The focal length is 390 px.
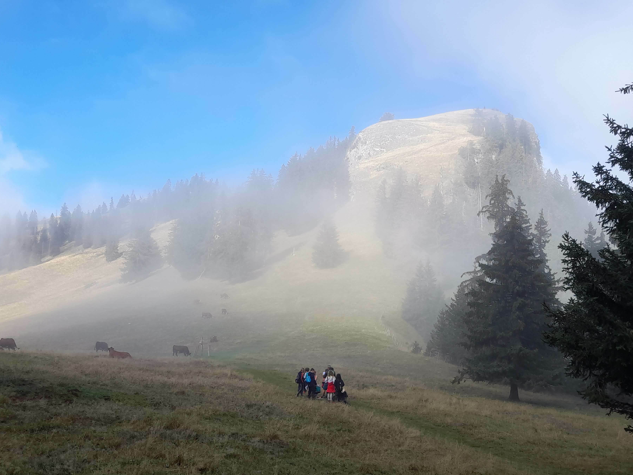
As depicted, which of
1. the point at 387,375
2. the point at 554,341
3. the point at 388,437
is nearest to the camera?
the point at 554,341

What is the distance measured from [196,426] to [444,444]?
8600mm

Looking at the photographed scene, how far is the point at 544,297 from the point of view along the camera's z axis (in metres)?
27.8

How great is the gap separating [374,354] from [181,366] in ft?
78.5

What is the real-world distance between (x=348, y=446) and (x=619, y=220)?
1013 centimetres

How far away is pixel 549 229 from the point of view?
59.0 metres

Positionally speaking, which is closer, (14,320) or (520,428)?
(520,428)

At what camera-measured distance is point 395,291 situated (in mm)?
77083

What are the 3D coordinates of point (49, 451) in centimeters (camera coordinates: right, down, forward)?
(-577, 466, 860)

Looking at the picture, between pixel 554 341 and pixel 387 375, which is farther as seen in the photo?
pixel 387 375

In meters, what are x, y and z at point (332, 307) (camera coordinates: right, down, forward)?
(2.81, 12.36, 68.16)

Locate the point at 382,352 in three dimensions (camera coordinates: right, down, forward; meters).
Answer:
(8.05, 13.92, 46.79)

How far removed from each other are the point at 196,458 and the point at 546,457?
12.5 m

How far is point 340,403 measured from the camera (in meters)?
19.9

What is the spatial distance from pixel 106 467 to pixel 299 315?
57654 mm

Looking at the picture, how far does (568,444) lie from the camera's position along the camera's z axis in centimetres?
1575

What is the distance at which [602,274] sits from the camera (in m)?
9.39

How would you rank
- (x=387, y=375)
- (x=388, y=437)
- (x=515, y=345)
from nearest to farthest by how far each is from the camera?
(x=388, y=437)
(x=515, y=345)
(x=387, y=375)

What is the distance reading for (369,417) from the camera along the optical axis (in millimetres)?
16735

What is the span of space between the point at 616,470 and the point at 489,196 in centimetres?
2989

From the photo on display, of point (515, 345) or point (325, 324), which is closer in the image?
point (515, 345)

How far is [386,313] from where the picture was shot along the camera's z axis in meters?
66.2

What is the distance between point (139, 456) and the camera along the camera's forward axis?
882cm
